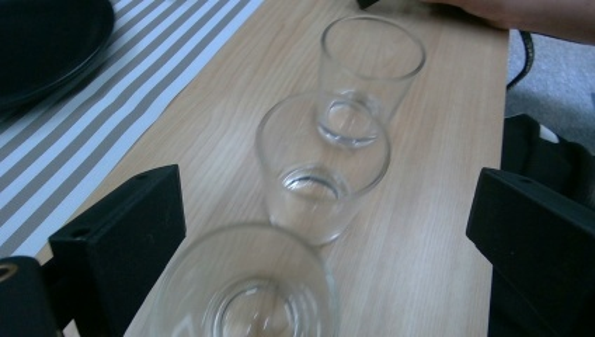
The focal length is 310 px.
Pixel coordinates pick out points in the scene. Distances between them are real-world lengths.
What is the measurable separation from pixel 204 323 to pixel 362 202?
125 mm

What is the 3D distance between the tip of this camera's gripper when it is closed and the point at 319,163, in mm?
134

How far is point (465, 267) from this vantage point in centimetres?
22.0

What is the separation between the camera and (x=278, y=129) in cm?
19.6

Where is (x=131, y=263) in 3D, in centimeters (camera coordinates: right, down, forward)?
(-3.7, 2.1, 6.8)

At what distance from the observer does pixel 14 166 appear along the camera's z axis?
0.240 meters

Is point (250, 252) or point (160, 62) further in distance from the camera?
point (160, 62)

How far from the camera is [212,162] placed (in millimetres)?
254

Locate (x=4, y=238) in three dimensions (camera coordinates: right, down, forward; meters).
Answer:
(-0.203, 0.048, 0.210)

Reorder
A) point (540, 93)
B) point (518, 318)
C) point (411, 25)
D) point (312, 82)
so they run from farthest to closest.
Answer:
point (540, 93) → point (411, 25) → point (312, 82) → point (518, 318)

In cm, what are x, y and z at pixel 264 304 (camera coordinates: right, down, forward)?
(-2.2, 8.8, 19.8)

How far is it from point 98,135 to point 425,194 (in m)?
0.280

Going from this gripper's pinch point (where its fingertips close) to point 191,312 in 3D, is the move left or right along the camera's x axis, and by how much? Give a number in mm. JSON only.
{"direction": "left", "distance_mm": 77}

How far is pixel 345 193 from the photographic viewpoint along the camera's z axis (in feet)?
0.780

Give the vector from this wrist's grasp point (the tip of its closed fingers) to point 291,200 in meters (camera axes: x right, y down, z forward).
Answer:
(-0.013, 0.009, 0.050)

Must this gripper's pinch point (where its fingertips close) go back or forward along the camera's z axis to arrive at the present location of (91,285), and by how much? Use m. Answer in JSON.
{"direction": "back", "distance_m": 0.056}

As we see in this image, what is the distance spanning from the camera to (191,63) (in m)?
0.313

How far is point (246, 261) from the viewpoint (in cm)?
21.0

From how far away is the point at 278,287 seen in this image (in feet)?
0.666

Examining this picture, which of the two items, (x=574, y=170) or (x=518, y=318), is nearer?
(x=518, y=318)

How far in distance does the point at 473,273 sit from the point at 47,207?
31.6 centimetres

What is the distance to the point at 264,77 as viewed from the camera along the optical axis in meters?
0.309

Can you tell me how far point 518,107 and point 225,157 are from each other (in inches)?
48.23

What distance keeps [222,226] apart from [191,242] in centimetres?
2.4

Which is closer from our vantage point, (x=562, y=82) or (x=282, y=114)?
(x=282, y=114)

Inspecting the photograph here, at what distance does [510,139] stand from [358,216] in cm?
22.0

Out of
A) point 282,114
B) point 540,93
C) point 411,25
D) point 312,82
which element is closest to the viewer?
point 282,114
